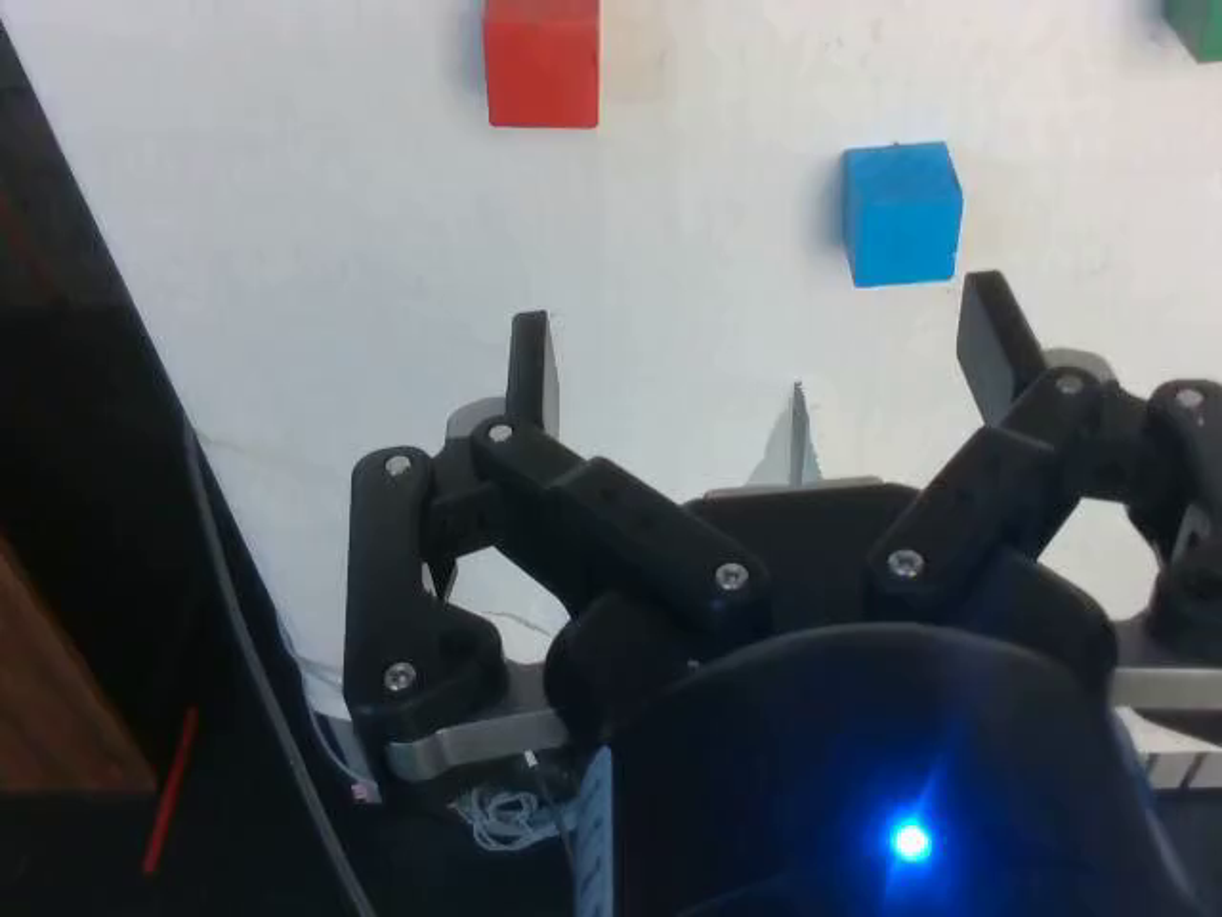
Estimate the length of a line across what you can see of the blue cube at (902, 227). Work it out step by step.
Actual size ~ 6.9 cm
Endpoints: (898, 144), (906, 283)
Apparent size = sqrt((906 - 898)**2 + (283 - 144)**2) = 139 px
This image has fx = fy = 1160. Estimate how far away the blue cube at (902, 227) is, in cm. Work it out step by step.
Distance = focal length * actual size / apparent size = 1160 * 6.9 / 139 = 57.6 cm
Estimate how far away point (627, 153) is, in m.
0.588
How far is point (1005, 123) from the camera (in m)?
0.571
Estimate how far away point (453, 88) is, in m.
0.565
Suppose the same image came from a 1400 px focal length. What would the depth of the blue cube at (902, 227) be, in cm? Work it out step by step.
Distance = focal length * actual size / apparent size = 1400 * 6.9 / 139 = 69.5 cm
